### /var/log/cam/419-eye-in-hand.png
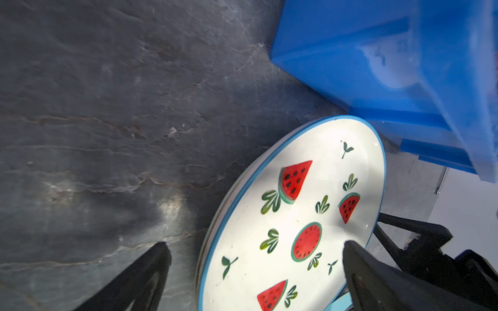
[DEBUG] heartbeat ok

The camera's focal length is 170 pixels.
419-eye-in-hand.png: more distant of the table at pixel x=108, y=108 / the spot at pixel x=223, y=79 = spot at pixel x=223, y=79
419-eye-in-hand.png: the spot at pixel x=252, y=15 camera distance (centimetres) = 11
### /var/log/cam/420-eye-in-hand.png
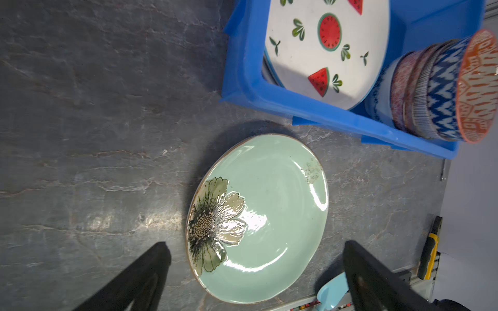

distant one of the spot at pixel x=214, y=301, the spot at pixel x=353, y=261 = spot at pixel x=214, y=301
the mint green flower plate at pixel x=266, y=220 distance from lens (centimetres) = 23
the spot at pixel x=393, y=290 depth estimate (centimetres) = 6
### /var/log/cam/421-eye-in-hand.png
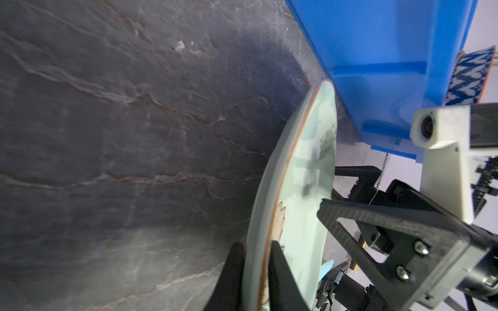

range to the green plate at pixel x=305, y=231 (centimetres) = 17
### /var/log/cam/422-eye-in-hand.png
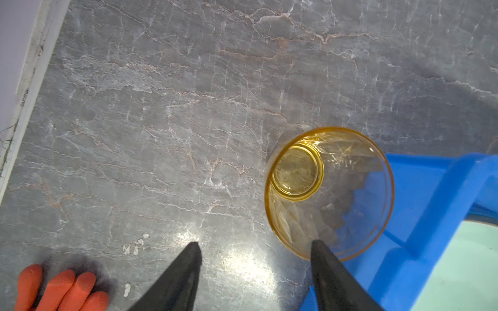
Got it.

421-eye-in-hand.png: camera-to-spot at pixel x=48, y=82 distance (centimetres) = 7
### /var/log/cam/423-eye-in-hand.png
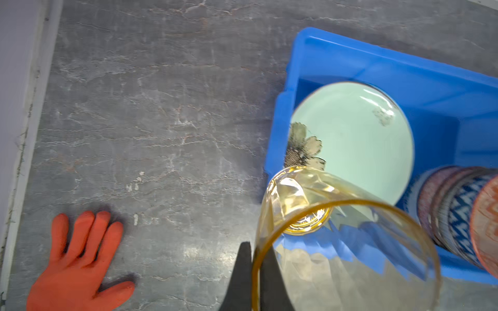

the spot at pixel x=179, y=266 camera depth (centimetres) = 28
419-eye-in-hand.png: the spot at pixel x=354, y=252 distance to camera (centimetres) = 8
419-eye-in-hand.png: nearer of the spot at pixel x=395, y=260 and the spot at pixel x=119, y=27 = spot at pixel x=119, y=27
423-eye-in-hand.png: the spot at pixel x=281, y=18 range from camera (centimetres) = 31
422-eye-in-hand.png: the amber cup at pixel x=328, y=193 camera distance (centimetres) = 20
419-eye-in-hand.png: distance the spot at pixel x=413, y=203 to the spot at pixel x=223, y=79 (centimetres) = 52
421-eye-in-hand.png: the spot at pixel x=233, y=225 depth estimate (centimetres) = 15
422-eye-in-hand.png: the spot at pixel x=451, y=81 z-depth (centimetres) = 20
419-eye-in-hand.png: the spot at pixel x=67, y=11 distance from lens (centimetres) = 7
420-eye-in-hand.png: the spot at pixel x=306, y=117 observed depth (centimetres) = 14
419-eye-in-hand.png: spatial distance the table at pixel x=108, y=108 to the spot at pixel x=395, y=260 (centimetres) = 31
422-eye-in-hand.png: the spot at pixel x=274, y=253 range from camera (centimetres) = 21
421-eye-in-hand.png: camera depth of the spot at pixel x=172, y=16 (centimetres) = 9
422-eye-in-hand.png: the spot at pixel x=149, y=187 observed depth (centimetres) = 20
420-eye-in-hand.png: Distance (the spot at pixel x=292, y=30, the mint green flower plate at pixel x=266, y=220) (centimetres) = 21
